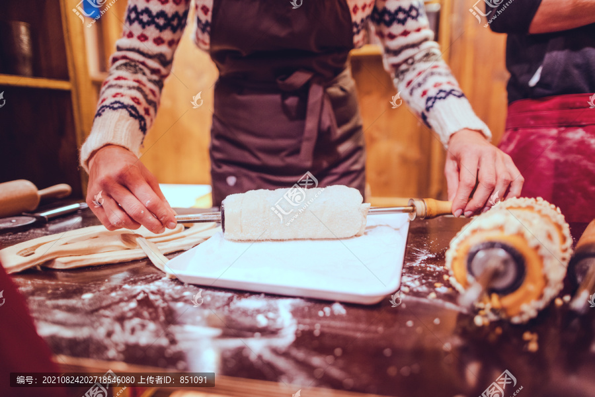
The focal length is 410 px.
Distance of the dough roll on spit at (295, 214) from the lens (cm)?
61.3 cm
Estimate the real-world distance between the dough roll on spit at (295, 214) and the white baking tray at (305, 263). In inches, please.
3.9 in
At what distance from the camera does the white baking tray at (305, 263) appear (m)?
0.538 m
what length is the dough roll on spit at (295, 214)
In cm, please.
21.8 cm
